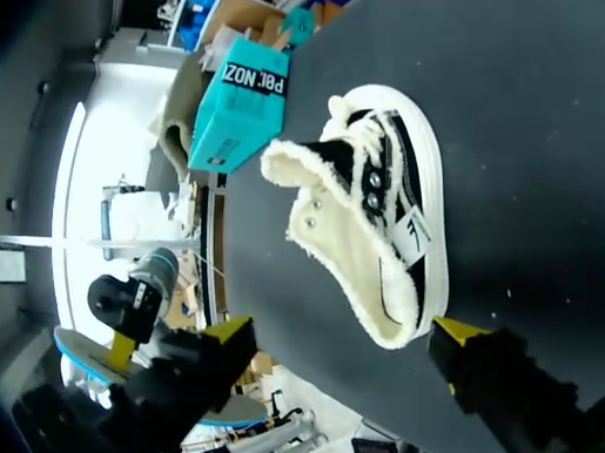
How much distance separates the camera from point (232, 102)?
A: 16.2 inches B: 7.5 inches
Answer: A
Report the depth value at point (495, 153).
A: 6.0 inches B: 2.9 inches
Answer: A
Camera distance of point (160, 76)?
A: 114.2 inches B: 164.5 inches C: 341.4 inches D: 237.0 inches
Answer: A
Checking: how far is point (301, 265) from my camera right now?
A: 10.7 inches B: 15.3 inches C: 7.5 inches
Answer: B
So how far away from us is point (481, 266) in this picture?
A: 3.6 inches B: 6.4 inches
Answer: B
